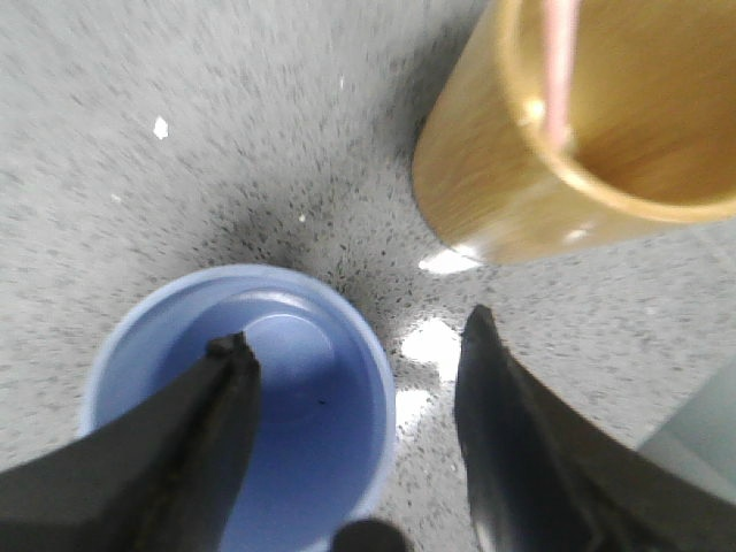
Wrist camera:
For the log: distance between point (219, 177) and point (488, 286) in m? Just the number. -> 0.128
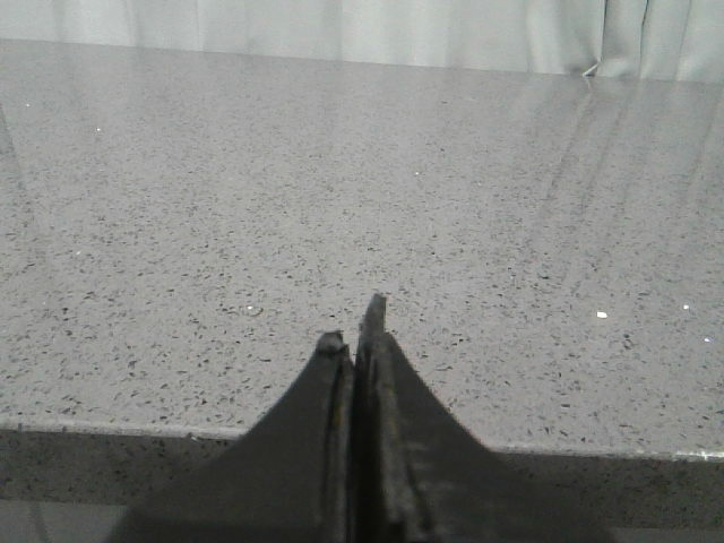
For the log: distance between point (686, 522) and point (467, 416) in m? Just the number. -> 0.086
